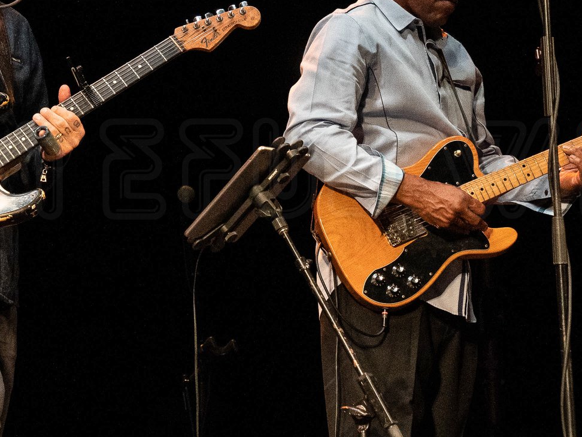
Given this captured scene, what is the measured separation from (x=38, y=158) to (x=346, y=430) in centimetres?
134

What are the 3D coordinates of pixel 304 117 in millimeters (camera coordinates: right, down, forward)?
(43, -322, 7462)

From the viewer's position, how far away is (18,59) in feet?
25.3

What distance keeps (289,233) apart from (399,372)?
80cm

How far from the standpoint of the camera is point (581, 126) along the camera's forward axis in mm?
12080

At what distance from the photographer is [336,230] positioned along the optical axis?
7.37 m

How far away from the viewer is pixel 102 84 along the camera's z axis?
751cm

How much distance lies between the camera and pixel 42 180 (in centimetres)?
738

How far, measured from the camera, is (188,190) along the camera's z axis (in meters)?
9.49

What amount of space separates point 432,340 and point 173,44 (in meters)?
1.44

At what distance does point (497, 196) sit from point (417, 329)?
652 millimetres

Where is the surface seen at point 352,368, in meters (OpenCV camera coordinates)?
(0.18, 0.45, 7.01)

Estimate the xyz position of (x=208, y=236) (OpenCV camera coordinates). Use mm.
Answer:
(-241, 52, 6819)

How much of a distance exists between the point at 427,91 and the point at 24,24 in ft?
4.52

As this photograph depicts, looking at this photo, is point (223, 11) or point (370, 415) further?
point (223, 11)

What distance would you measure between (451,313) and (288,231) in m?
0.90

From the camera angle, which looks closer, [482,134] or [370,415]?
[370,415]

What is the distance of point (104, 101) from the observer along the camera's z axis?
757 centimetres

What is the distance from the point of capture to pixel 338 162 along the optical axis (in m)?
7.20

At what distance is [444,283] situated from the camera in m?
7.32
